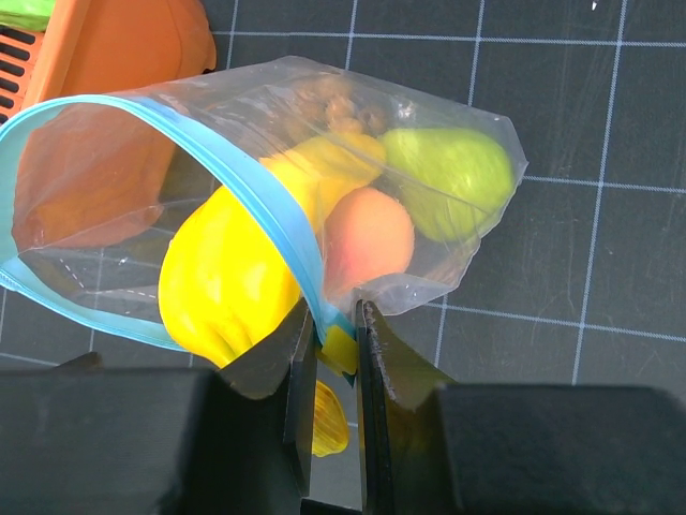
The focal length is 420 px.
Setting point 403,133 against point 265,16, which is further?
point 265,16

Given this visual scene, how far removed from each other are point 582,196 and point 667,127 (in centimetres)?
7.8

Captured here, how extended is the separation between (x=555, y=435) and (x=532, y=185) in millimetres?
329

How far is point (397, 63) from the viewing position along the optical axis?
0.345m

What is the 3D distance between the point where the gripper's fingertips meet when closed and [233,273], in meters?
0.049

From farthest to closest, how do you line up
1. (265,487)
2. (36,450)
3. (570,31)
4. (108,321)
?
(570,31)
(108,321)
(265,487)
(36,450)

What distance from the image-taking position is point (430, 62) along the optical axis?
340mm

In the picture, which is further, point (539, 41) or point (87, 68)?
point (539, 41)

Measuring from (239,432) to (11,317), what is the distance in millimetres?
484

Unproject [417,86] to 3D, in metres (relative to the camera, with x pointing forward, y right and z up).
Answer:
(0.342, 0.060, 0.139)

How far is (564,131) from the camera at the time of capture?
1.054 ft

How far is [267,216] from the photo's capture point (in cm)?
12.4

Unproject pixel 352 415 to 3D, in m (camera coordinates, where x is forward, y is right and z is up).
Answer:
(0.348, 0.006, -0.132)

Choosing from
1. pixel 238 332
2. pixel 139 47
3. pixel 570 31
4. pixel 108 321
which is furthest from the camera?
pixel 570 31

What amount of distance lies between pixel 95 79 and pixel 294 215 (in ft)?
0.629

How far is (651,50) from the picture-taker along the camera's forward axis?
31.2 centimetres

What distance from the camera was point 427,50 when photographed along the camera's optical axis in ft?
1.119

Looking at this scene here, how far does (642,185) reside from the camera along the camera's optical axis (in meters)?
0.311

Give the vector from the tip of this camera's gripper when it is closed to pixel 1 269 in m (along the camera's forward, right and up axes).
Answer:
(0.024, -0.141, 0.013)

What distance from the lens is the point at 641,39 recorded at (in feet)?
1.027

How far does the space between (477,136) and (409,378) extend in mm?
291

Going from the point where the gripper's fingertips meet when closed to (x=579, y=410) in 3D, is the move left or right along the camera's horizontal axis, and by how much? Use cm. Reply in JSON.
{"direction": "right", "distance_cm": 2.1}

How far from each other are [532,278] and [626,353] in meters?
0.087

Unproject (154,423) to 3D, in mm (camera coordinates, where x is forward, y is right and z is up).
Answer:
(31, -14, -12)

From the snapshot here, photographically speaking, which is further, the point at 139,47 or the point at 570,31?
the point at 570,31

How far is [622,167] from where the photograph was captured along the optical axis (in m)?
0.314

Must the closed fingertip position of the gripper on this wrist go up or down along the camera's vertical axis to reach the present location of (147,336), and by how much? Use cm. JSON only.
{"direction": "down", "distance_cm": 2.3}
